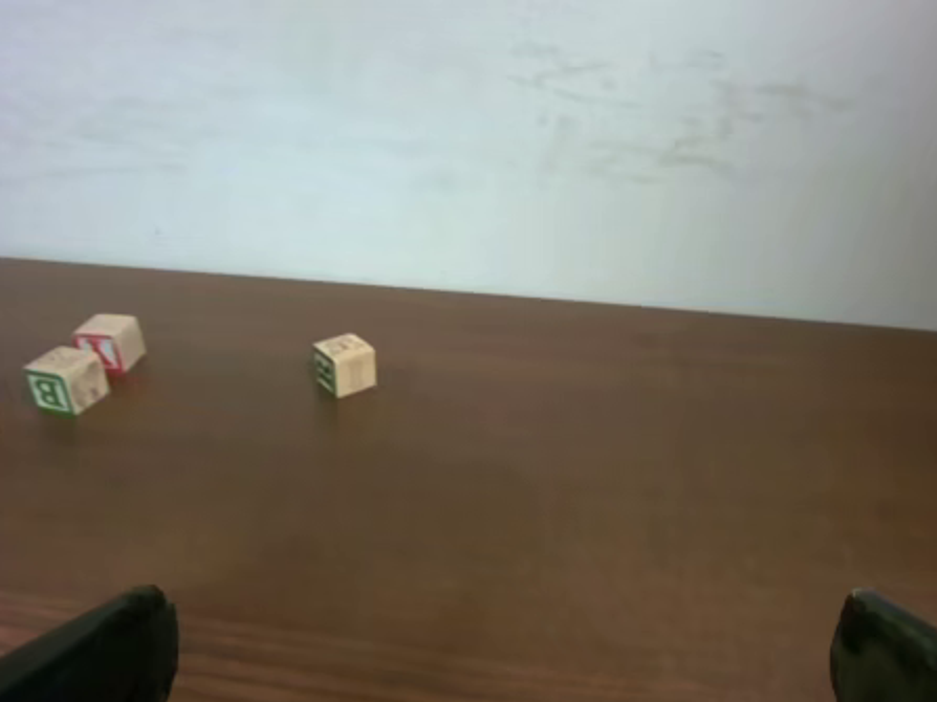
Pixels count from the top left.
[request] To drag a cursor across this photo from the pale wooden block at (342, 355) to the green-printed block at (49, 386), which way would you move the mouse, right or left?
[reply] left
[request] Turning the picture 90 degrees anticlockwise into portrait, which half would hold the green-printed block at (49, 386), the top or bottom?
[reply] bottom
